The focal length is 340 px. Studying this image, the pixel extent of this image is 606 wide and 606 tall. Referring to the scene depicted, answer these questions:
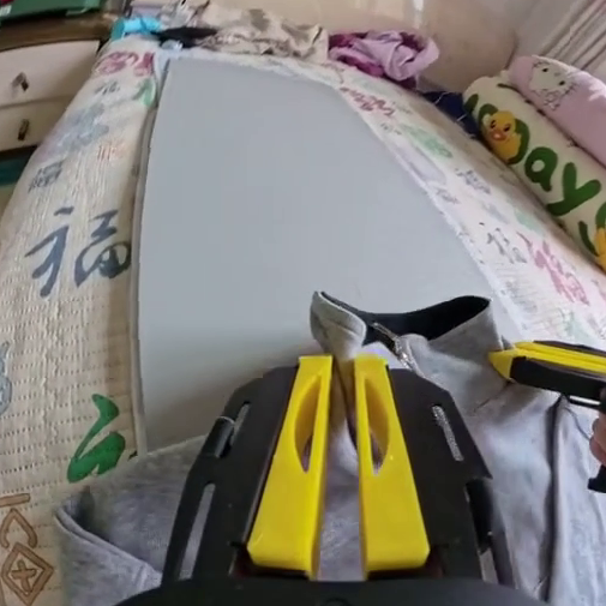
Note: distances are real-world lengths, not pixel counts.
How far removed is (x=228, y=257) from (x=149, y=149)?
0.237m

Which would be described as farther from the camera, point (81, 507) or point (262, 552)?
point (81, 507)

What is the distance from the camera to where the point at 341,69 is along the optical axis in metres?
1.142

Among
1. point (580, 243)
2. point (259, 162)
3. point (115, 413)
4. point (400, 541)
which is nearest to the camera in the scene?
point (400, 541)

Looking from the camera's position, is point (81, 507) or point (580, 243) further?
point (580, 243)

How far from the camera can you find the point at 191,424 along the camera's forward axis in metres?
0.224

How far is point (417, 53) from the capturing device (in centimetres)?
124.8

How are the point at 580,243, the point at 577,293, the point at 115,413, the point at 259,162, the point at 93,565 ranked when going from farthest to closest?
the point at 580,243 → the point at 577,293 → the point at 259,162 → the point at 115,413 → the point at 93,565

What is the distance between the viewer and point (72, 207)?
0.343 metres

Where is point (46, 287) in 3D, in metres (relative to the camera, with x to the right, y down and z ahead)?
(-0.249, -0.023, 0.277)

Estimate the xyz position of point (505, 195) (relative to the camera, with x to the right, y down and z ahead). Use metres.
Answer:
(0.594, -0.344, 0.875)

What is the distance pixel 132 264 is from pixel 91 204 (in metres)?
0.120

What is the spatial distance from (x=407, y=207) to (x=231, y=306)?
37.5cm

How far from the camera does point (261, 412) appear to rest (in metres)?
0.093

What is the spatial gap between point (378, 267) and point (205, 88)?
0.543 meters

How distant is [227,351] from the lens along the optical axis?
0.270m

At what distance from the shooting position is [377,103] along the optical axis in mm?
978

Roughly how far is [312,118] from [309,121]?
2.8 cm

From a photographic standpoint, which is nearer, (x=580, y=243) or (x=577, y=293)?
(x=577, y=293)

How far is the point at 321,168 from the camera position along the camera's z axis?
526 millimetres

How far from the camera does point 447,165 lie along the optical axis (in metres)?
0.819

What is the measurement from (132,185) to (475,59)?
6.841 ft

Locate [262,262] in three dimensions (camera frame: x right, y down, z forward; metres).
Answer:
(-0.042, -0.042, 0.348)
